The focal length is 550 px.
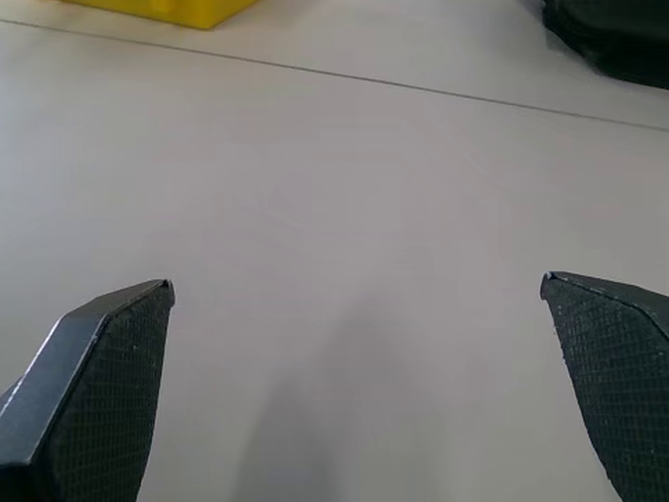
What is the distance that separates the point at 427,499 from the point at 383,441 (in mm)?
17

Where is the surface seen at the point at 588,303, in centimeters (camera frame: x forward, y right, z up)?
(8.9, 4.1, -0.8)

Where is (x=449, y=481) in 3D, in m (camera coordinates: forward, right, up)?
(0.125, 0.027, -0.053)

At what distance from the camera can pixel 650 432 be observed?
7.2 cm

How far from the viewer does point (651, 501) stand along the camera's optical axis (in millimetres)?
71

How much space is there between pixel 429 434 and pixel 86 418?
92 millimetres

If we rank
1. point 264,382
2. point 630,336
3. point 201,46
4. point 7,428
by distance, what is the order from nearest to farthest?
point 7,428
point 630,336
point 264,382
point 201,46

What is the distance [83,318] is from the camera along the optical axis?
73 mm

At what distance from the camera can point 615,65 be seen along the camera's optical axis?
30.2 cm

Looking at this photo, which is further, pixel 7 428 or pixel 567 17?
pixel 567 17

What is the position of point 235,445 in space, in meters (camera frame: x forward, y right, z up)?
(0.126, -0.023, -0.046)

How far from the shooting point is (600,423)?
0.273 feet

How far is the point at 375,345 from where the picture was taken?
0.152 meters

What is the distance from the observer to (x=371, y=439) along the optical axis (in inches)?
5.20

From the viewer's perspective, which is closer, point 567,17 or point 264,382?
point 264,382

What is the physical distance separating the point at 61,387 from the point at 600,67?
0.327m

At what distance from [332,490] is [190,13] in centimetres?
28.7

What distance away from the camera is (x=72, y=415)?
59 millimetres

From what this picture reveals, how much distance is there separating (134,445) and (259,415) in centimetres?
6.2

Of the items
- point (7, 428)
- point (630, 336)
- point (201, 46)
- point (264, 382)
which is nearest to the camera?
point (7, 428)

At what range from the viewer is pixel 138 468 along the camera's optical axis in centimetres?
7.5

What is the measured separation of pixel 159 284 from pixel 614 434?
0.075 metres
